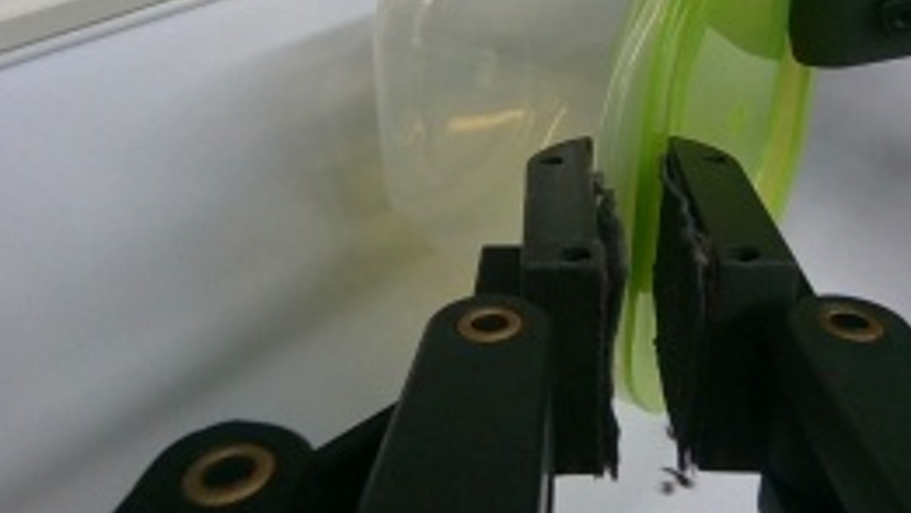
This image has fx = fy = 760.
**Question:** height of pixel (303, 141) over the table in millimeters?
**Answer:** 0

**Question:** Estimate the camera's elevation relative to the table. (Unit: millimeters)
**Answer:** 155

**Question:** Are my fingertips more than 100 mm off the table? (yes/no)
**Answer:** no

